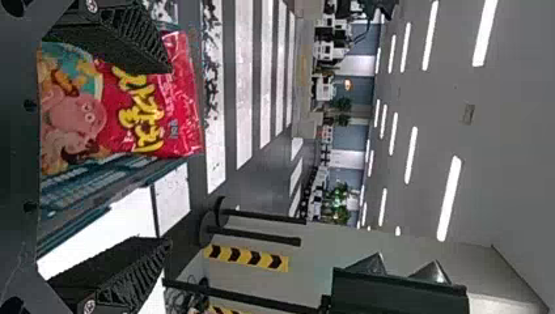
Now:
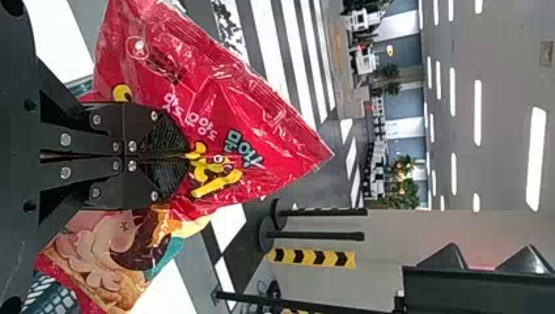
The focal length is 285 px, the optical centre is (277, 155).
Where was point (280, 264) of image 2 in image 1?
[215, 261]
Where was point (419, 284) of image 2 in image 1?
[345, 285]
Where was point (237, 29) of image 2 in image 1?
[218, 24]
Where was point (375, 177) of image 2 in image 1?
[313, 198]
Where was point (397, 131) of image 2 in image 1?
[340, 161]
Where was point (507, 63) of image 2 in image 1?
[439, 116]
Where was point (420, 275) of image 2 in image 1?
[347, 277]
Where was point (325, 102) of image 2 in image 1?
[282, 117]
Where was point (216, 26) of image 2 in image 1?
[199, 15]
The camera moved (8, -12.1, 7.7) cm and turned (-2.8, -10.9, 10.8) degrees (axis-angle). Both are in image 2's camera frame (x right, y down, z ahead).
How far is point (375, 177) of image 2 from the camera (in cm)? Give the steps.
In image 1: (313, 198)
Lens distortion: small
With the camera's turn undone = (313, 198) rotated by (2.8, 10.9, -10.8) degrees = (376, 172)
Parallax in y = 172 − 177 = -5 px, too small to triangulate
Depth by eye ≈ 933.8 cm
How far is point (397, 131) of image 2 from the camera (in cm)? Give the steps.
In image 1: (340, 161)
Lens distortion: small
With the camera's turn undone = (340, 161) rotated by (2.8, 10.9, -10.8) degrees = (399, 129)
Parallax in x = 399 − 397 = 2 px, too small to triangulate
Depth by eye ≈ 1358.3 cm
